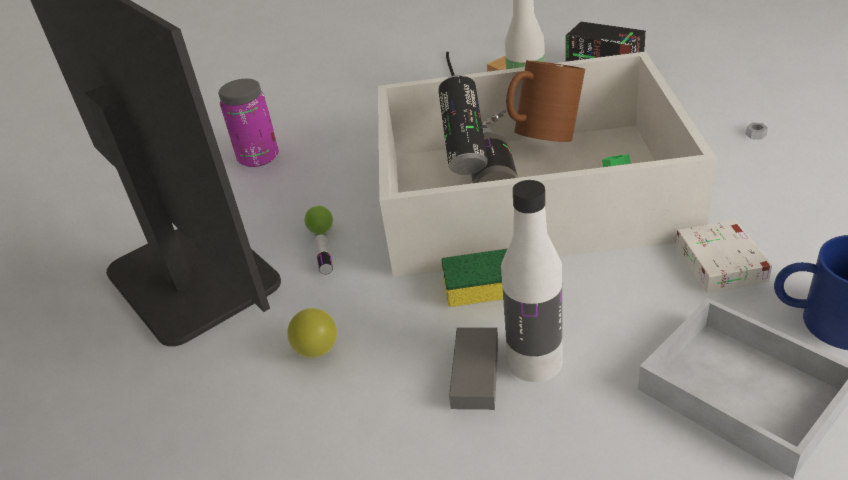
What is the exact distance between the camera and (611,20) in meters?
1.531

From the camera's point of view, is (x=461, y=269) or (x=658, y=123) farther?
(x=658, y=123)

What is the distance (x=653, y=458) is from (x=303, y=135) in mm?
806

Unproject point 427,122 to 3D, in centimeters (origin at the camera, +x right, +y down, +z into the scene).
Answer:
(0.5, -18.0, 118.5)

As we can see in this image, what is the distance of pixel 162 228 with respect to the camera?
3.095 ft

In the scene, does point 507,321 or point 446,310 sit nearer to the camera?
point 507,321

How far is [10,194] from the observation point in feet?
4.144

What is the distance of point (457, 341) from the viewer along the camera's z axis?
86.0cm

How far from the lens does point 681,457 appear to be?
0.737 meters

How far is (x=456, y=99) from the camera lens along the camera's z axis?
41.40 inches

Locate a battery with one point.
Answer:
[323,254]

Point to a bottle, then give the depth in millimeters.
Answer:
[532, 290], 748 millimeters

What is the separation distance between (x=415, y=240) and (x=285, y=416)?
0.266 meters

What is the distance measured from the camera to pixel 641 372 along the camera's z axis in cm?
78.8

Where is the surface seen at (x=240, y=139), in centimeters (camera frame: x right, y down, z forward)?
(-28.6, -15.7, 120.7)

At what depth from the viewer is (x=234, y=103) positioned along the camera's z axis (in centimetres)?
117.1

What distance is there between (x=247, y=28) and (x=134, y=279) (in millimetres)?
857

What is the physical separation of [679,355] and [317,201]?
1.852ft

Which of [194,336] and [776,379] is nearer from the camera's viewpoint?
[776,379]
